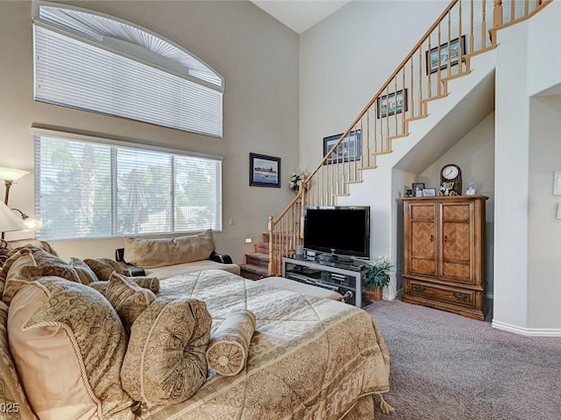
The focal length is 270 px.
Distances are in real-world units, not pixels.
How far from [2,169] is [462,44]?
602 cm

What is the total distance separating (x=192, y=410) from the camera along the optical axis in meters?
0.97

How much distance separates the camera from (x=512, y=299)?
289 centimetres

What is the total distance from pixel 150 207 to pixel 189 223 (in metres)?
0.70

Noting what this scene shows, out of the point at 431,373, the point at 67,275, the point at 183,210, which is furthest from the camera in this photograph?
the point at 183,210

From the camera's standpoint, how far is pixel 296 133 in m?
6.39

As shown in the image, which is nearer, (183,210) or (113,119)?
(113,119)

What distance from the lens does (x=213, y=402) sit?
101cm

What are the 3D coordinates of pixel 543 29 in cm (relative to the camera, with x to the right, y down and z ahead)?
(252, -174, 264)

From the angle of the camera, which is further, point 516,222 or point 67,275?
point 516,222

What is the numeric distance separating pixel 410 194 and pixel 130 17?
4877 mm

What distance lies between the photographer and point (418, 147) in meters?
3.74

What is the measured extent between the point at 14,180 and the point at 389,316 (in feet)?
14.9

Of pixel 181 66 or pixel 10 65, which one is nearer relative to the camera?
pixel 10 65

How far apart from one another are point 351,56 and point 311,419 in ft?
19.7

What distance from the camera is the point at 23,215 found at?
311 centimetres

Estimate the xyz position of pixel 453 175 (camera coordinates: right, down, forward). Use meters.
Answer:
(2.43, -0.49, 3.87)

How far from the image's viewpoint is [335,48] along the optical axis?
5.77 m

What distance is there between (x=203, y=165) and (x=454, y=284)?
4174 millimetres

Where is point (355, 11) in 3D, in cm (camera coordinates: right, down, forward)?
(149, -393, 543)

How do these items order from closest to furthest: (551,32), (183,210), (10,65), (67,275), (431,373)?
(67,275)
(431,373)
(551,32)
(10,65)
(183,210)

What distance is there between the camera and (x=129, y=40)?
4.10 m

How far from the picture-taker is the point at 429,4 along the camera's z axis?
14.7 ft
